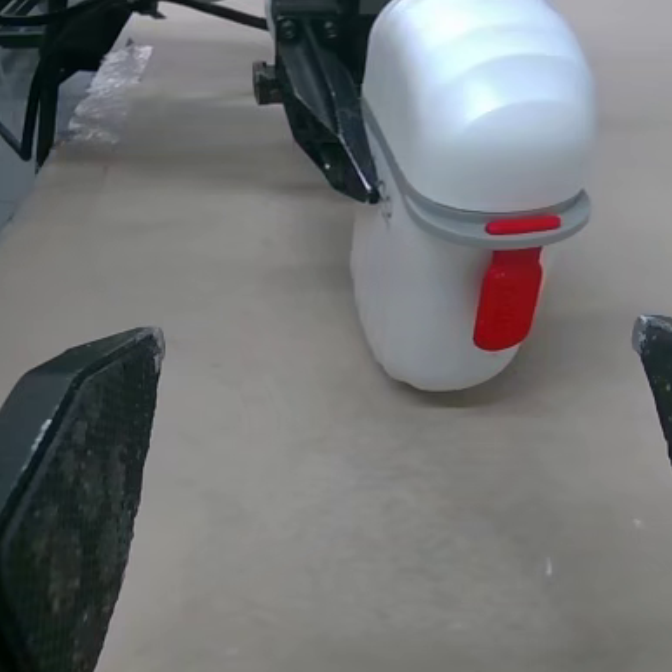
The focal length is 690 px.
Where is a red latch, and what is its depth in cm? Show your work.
Location: (507, 295)
Opposite edges: (480, 294), (537, 302)
Span in the image = √((537 − 480)² + (302 − 294)²) = 58 px
True span ≈ 1.4 cm
Distance from the camera = focal length × true span / span in the image = 690 × 1.4 / 58 = 16.7 cm
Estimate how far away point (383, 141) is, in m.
0.169
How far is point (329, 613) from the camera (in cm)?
14.7
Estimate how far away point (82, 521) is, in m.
0.071
